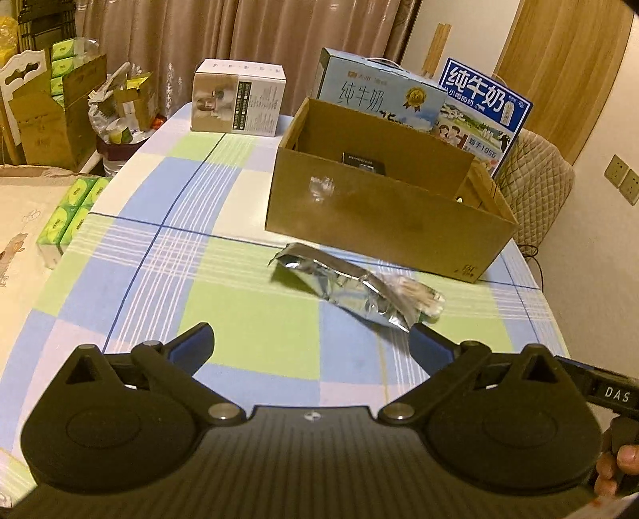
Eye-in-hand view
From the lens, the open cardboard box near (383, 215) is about 353 mm away.
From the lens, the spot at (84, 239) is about 309 mm away.
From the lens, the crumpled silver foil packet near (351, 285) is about 316 mm away.
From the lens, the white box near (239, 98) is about 512 mm away.
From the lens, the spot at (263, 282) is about 342 mm away.
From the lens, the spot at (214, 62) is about 518 mm away.
